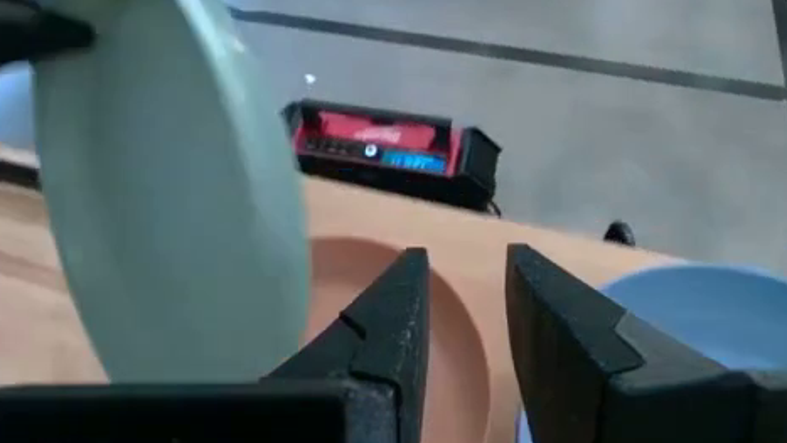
(1) Estimate how much forward motion is left before the fingertips draw level with the blue plate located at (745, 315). Answer in cm.
Solution: 15.3 cm
(2) Is the blue plate sitting left or right of the fingertips?
Solution: right
